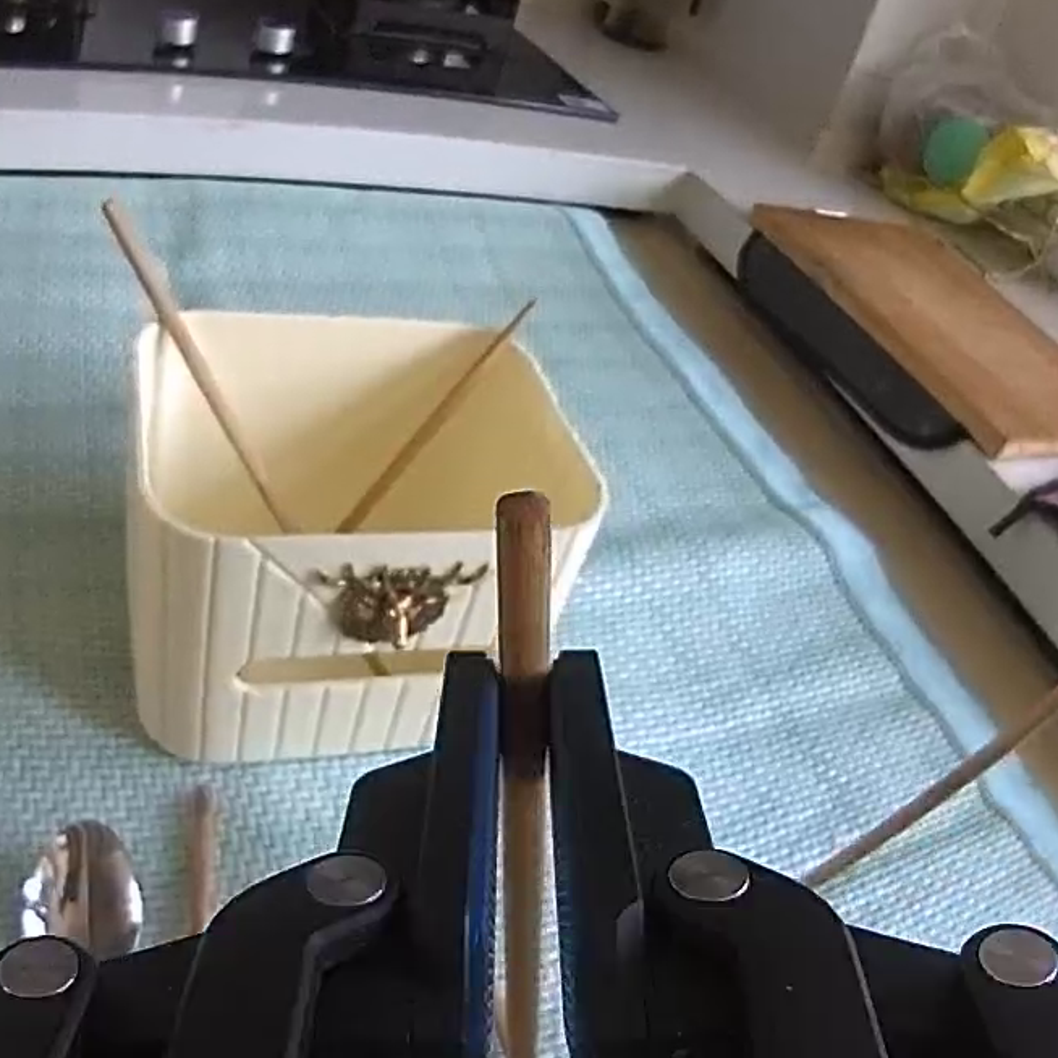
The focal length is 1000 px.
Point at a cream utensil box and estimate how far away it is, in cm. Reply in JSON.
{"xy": [274, 644], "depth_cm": 32.5}
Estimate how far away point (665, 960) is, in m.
0.071
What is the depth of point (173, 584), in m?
0.303
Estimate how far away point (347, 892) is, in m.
0.074
